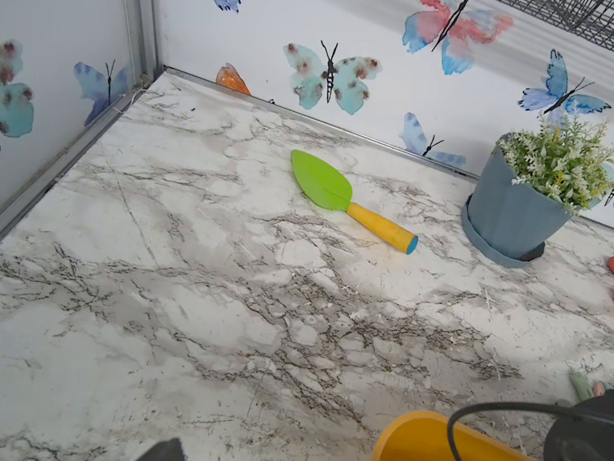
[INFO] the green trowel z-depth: 20.1 inches.
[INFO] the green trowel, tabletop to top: 1.1 inches.
